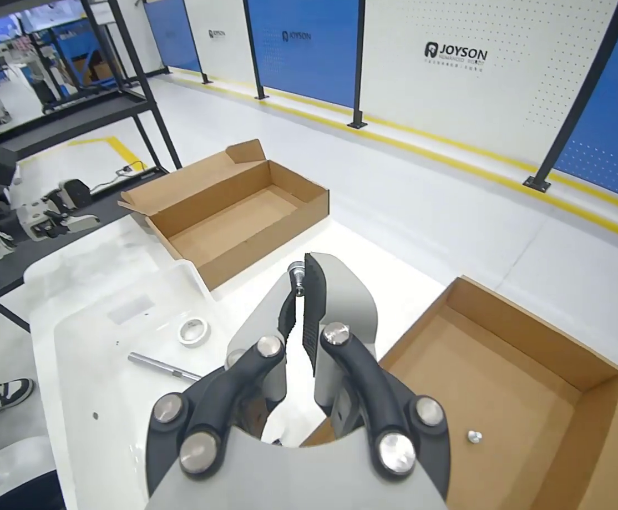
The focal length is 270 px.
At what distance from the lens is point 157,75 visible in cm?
383.5

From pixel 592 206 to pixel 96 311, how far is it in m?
2.059

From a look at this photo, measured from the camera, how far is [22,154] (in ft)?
2.015

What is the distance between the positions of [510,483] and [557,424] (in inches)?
3.77

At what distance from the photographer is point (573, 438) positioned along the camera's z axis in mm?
268

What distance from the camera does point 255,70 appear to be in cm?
249.0

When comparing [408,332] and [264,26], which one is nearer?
[408,332]

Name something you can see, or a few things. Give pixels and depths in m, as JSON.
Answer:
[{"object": "silver fastener", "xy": [299, 277], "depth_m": 0.120}]

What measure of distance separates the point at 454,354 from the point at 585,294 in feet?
3.951

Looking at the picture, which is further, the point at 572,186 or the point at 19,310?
the point at 572,186

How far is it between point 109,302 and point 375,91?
204.5cm

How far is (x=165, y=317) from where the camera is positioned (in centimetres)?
42.8

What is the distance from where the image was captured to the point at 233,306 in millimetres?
445

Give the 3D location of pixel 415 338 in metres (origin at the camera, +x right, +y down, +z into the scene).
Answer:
(0.150, 0.121, 0.379)

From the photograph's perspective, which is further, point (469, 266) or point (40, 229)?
point (469, 266)

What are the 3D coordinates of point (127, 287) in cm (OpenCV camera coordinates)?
(-25.4, 4.7, 37.1)

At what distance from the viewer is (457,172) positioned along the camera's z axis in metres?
1.718

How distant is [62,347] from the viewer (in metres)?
0.320
